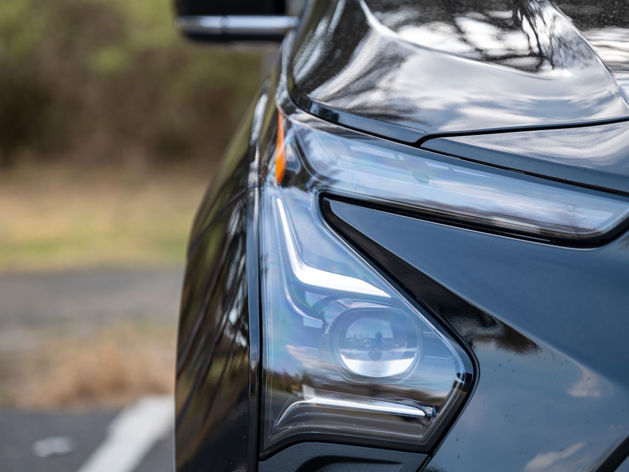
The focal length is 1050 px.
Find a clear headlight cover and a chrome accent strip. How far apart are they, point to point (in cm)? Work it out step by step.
Clear headlight cover: pixel (355, 307), depth ≈ 87.6 cm
Chrome accent strip: pixel (352, 404), depth ≈ 85.7 cm
Difference in the image plane ≈ 7.7 cm
Depth difference = 87.6 - 85.7 = 1.9 cm
Straight-line distance = sqrt(difference in the image plane^2 + depth difference^2) = sqrt(7.7^2 + 1.9^2) = 7.9 cm
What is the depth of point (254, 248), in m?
0.93
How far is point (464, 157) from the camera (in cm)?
90.2
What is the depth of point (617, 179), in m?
0.87
